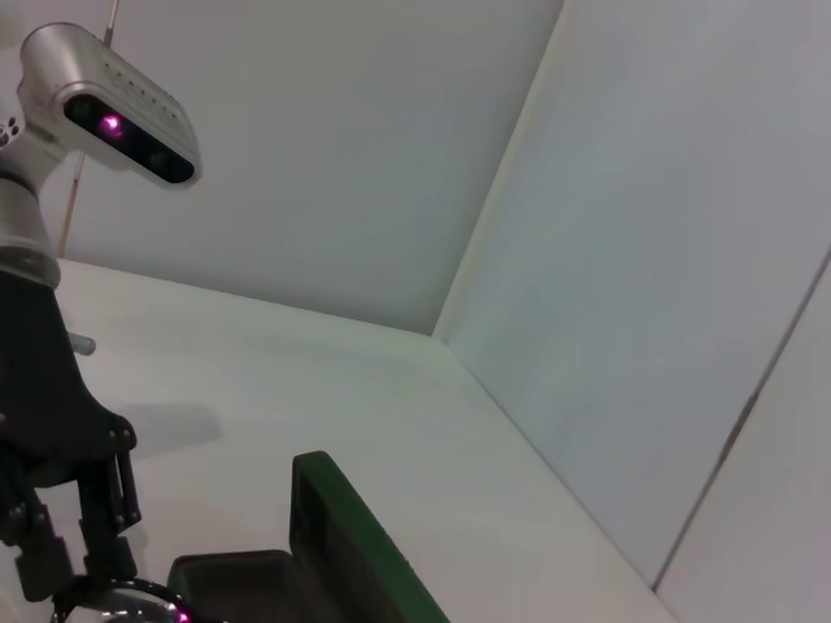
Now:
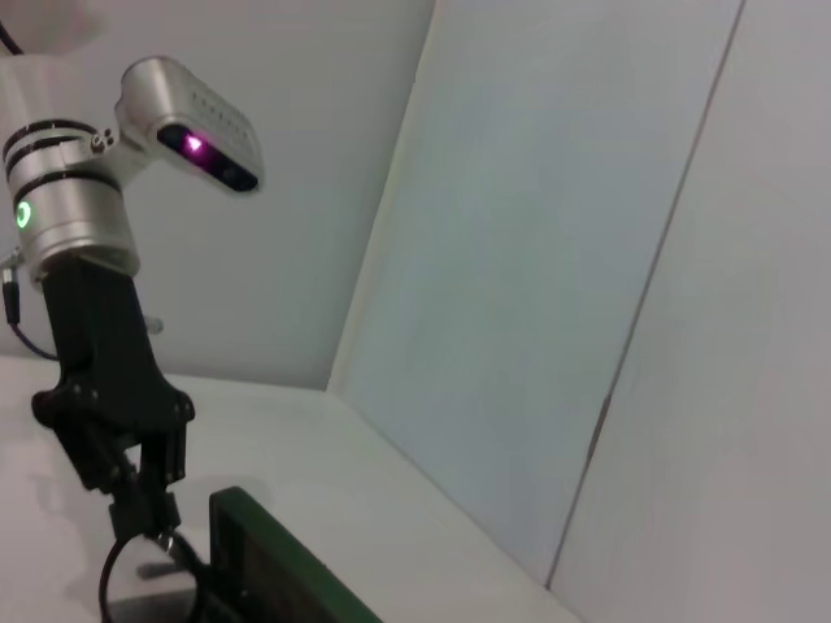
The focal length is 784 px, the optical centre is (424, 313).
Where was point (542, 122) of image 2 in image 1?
[710, 59]
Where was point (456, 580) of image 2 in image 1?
[553, 570]
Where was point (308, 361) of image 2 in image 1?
[415, 304]
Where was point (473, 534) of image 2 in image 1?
[575, 516]
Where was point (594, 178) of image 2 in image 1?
[768, 131]
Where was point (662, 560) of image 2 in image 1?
[799, 588]
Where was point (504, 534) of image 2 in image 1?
[610, 522]
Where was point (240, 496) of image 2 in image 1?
[325, 464]
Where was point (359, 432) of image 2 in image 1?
[461, 387]
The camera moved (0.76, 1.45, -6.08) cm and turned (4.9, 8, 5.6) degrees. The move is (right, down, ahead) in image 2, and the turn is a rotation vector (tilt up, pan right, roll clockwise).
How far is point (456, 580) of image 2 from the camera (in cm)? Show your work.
Match in image 1: (553, 570)
Lens distortion: small
Without the rotation = (553, 570) rotated by (-4.9, -8, -5.6) degrees = (473, 633)
Parallax in y = 633 - 580 = 53 px
Pixels from centre = 633 - 313 = 320 px
Depth = (focal length * move down - pixels from centre * move ahead) / parallax = (784 * 1.45 - 320 * (-6.08)) / 53 = (1136.8 - (-1945.6)) / 53 = 3082.4 / 53 = 58.2 cm
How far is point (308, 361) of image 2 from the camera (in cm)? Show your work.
Match in image 1: (415, 304)
Lens distortion: small
Without the rotation = (415, 304) rotated by (-4.9, -8, -5.6) degrees = (307, 378)
Parallax in y = 378 - 361 = 17 px
Pixels from centre = 378 - 313 = 65 px
Depth = (focal length * move down - pixels from centre * move ahead) / parallax = (784 * 1.45 - 65 * (-6.08)) / 17 = (1136.8 - (-395.2)) / 17 = 1532 / 17 = 90.1 cm
